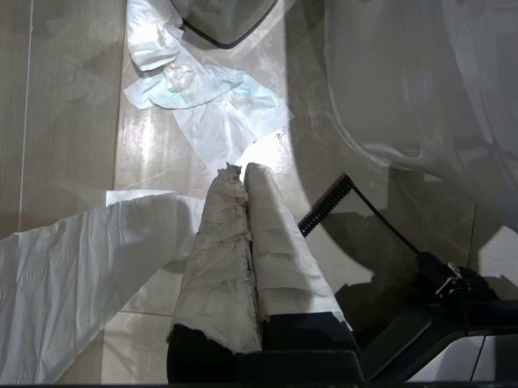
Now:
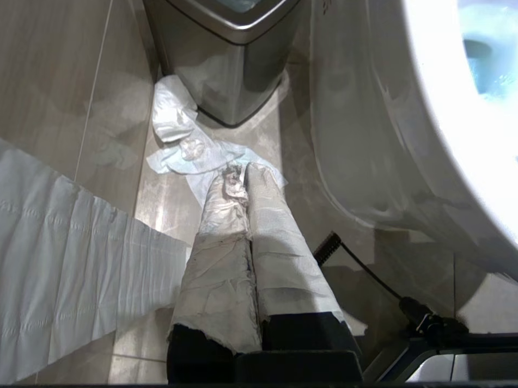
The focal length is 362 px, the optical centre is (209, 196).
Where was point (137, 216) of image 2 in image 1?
[119, 164]
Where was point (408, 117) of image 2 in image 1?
[498, 61]
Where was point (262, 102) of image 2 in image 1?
[265, 12]
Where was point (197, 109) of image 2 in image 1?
[182, 24]
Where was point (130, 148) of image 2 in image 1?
[103, 78]
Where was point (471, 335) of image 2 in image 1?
[501, 304]
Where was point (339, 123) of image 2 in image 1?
[363, 44]
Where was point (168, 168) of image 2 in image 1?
[150, 103]
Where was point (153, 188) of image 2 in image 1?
[135, 126]
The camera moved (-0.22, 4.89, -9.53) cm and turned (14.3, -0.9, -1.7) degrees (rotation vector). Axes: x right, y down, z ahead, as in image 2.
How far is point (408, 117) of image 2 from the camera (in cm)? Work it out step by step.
In image 1: (498, 61)
Lens distortion: small
Corrected for the turn = (498, 61) rotated by (-14.3, 0.9, 1.7) degrees = (493, 164)
Disparity in x = 493 − 408 = 85 px
Pixels from centre = 493 − 209 = 284 px
Depth = (focal length × move right − pixels from centre × move ahead) ÷ disparity = (362 × (-0.22) − 284 × (-9.53)) ÷ 85 = (-79.64 − (-2706.52)) ÷ 85 = 2626.88 ÷ 85 = 30.9 cm
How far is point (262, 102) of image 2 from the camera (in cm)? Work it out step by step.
In image 1: (265, 12)
Lens distortion: small
Corrected for the turn = (265, 12) rotated by (-14.3, 0.9, 1.7) degrees = (269, 116)
Disparity in y = 116 − 102 = 14 px
Pixels from centre = 116 − 196 = -80 px
Depth = (focal length × move down − pixels from centre × move ahead) ÷ disparity = (362 × 4.89 − (-80) × (-9.53)) ÷ 14 = (1770.18 − 762.4) ÷ 14 = 1007.78 ÷ 14 = 72.0 cm
